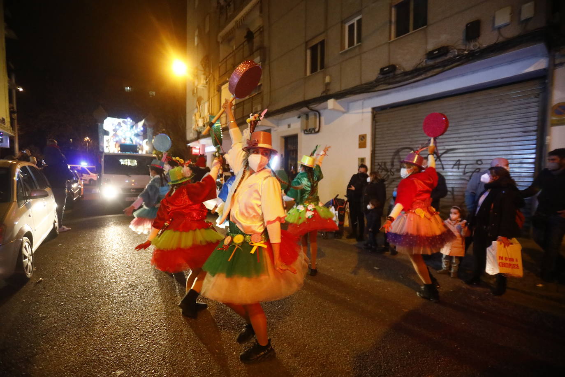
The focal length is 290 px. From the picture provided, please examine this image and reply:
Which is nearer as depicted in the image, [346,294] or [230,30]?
[346,294]

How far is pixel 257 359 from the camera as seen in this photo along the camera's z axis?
254cm

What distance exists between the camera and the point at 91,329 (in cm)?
309

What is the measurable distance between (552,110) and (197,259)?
7493mm

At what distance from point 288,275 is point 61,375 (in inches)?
79.9

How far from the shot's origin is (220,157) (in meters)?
3.23

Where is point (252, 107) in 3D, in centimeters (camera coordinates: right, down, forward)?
(-170, -463, 1672)

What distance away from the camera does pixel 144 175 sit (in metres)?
11.5

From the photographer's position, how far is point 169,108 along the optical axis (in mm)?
32625

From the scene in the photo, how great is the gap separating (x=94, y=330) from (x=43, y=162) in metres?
7.03

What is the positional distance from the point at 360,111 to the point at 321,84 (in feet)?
7.20

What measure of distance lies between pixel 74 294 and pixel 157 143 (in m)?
4.09

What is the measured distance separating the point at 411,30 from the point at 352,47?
2184mm

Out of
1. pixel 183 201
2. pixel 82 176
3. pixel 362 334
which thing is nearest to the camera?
pixel 362 334

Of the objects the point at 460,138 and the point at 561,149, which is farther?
the point at 460,138

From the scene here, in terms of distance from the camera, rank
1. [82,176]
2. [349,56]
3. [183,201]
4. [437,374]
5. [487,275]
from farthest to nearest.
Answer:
[82,176]
[349,56]
[487,275]
[183,201]
[437,374]

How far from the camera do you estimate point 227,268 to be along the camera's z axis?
7.77 feet

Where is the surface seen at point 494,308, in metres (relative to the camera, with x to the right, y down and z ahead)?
(2.64, 1.49, 3.66)

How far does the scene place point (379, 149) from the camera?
396 inches

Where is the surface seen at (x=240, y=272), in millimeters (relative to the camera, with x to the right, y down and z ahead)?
(-336, 666, 2334)

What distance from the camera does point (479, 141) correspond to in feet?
24.6

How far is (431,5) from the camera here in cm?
810

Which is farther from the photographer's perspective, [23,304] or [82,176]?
[82,176]
